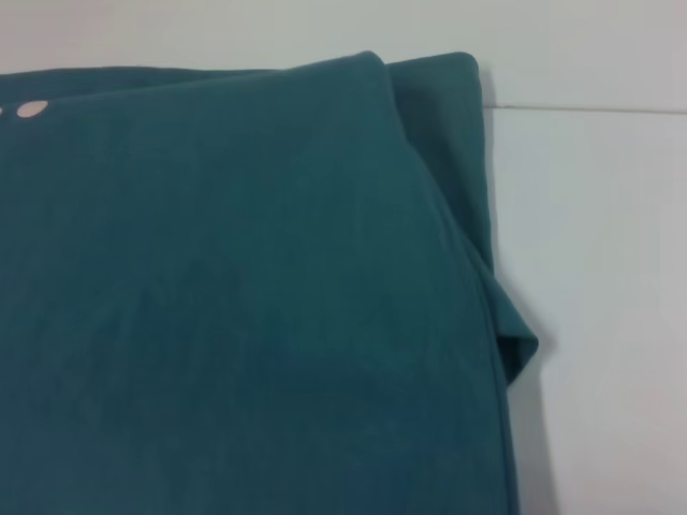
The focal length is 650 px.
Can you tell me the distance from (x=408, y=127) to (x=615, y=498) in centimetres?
17.0

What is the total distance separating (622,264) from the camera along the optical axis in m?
0.25

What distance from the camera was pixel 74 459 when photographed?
0.22m

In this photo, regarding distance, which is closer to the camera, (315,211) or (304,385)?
(304,385)

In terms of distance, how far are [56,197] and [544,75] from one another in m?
0.23

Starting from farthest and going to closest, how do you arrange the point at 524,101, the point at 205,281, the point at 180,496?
the point at 524,101 > the point at 205,281 > the point at 180,496

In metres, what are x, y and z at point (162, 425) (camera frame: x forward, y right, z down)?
(0.226, -0.065, 0.057)

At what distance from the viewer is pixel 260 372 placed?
234mm

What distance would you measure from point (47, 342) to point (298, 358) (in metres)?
0.10

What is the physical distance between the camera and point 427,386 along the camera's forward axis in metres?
0.23

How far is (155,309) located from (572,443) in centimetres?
15.8

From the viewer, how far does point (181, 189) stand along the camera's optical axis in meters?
0.28

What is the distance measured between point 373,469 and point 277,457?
0.03 m

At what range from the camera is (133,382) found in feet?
0.77

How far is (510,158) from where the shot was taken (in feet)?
0.93

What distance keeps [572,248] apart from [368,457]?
11.5cm

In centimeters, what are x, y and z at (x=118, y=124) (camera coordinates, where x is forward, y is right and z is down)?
(30.6, -10.8, -6.3)

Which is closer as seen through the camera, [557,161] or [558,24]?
[557,161]

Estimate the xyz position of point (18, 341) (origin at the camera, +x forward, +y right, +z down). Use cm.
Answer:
(24.9, -12.6, 3.1)

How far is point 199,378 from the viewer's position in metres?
0.23

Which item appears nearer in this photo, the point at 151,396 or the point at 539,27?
the point at 151,396

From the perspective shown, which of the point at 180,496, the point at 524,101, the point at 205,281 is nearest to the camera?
the point at 180,496

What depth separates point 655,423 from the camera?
8.56 inches
